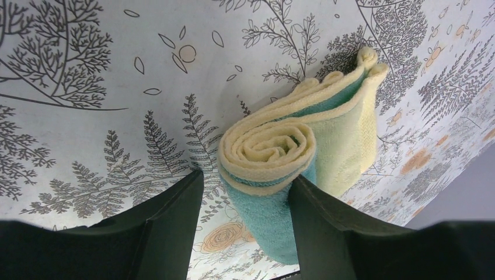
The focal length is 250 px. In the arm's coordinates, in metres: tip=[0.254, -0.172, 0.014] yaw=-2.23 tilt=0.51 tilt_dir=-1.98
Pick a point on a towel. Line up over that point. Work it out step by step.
Towel: at (317, 122)
Spot straight below the gripper: (244, 175)
Offset right in the image: about 0.042 m
Offset up in the image: about 0.030 m
Image right, in the arm's axes = (cos(yaw), sin(yaw)) = (cos(-2.23), sin(-2.23)) = (-0.612, -0.790)
Image up, in the arm's axes = (-sin(yaw), cos(yaw)) = (0.790, -0.612)
Move = offset right * image right + offset up * image up = 0.042 * (-0.612, -0.790) + 0.030 * (0.790, -0.612) = (-0.002, -0.052) m
Goal = tip + move = (0.254, -0.172) + (-0.002, -0.052) = (0.252, -0.224) m
Length of the move = sqrt((-0.002)^2 + (-0.052)^2) = 0.052 m
Lined up before moving (within 0.02 m)? 0.052 >= 0.02, so no
